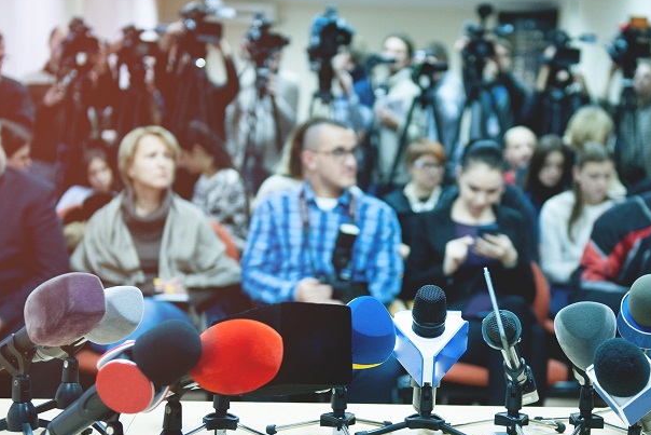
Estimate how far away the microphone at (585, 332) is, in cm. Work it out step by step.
Edges: (584, 301), (584, 371)
Actual size across the line of sight ≈ 14.7 cm
Size in pixels = 371 − 301 = 70 px
Focal length ≈ 820 px
Depth = focal length × actual size ÷ size in pixels = 820 × 14.7 ÷ 70 = 172.2 cm
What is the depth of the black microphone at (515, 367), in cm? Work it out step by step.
Edges: (499, 309), (524, 405)
Actual size across the line of sight ≈ 21.6 cm
Size in pixels = √((524 − 499)² + (405 − 309)²) = 99 px
Depth = focal length × actual size ÷ size in pixels = 820 × 21.6 ÷ 99 = 178.9 cm
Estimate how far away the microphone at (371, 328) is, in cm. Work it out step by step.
Edges: (369, 296), (375, 366)
Actual size across the line of sight ≈ 15.6 cm
Size in pixels = √((375 − 369)² + (366 − 296)²) = 70 px
Depth = focal length × actual size ÷ size in pixels = 820 × 15.6 ÷ 70 = 182.7 cm
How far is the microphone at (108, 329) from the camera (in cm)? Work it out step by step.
Edges: (43, 361), (128, 286)
Actual size across the line of sight ≈ 23.0 cm
Size in pixels = √((128 − 43)² + (361 − 286)²) = 113 px
Depth = focal length × actual size ÷ size in pixels = 820 × 23.0 ÷ 113 = 166.9 cm
